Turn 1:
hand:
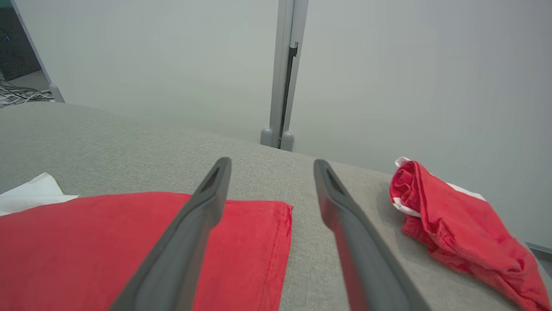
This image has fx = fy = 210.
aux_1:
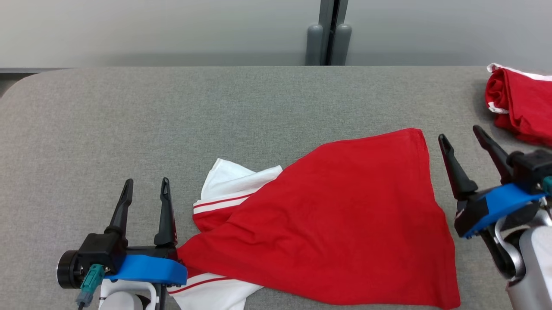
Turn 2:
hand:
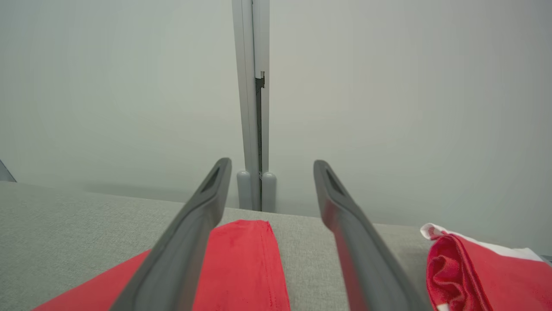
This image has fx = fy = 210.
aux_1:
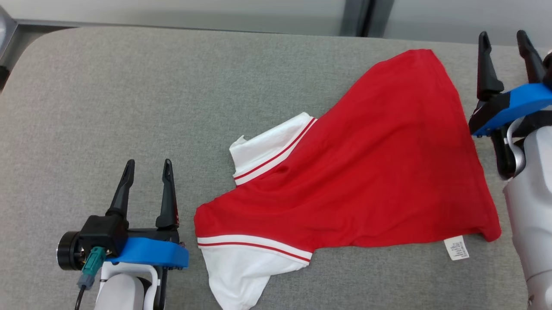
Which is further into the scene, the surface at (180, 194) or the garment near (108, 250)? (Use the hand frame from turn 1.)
the surface at (180, 194)
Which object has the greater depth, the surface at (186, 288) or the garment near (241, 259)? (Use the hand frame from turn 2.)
the garment near (241, 259)
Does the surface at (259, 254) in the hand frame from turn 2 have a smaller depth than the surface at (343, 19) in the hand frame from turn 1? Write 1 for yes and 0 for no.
1
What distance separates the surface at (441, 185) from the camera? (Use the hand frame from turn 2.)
approximately 49.6 cm
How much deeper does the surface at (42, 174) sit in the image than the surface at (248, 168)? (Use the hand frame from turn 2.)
approximately 14.8 cm
